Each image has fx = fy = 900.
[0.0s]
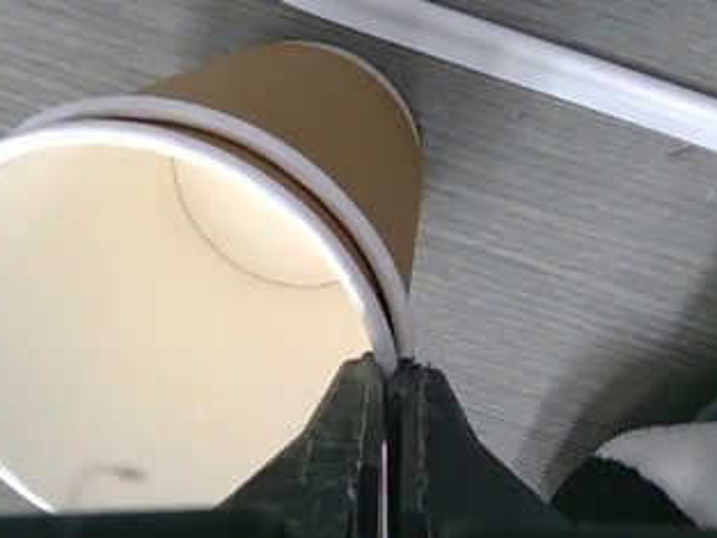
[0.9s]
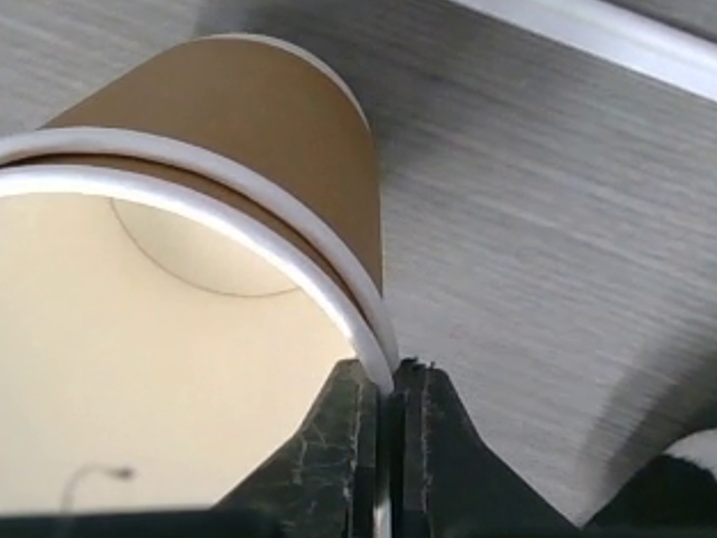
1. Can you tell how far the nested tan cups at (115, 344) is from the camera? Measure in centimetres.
18.8 centimeters
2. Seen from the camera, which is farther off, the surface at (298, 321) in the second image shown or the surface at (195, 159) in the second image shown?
the surface at (298, 321) in the second image shown
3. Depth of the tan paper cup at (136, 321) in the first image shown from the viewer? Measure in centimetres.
19.0 centimeters
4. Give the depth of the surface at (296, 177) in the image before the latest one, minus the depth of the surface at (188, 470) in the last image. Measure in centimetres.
-4.1 centimeters
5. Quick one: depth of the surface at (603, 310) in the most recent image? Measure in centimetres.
24.4 centimeters
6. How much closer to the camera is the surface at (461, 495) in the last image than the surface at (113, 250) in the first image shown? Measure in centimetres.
10.0 centimeters
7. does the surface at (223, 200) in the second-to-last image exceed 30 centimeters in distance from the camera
no
